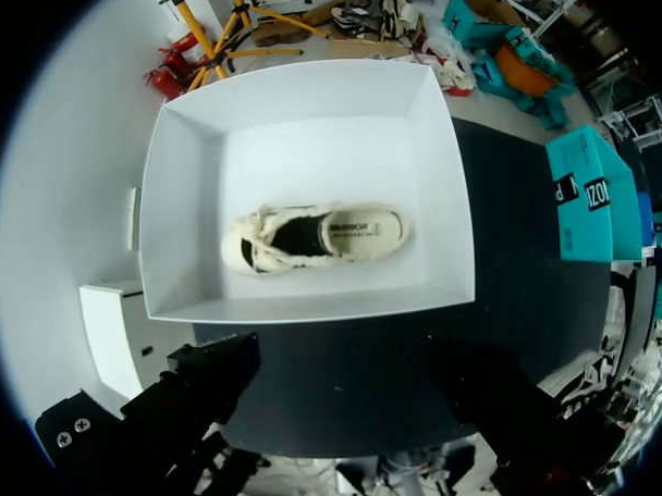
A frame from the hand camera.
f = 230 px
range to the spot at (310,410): 337 millimetres
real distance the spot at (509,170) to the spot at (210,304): 583 millimetres
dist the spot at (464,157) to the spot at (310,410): 534 millimetres
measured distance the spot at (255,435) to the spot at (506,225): 651 millimetres
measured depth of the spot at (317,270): 341 millimetres
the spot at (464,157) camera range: 341 millimetres
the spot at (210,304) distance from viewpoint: 302 millimetres
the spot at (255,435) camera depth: 339 millimetres
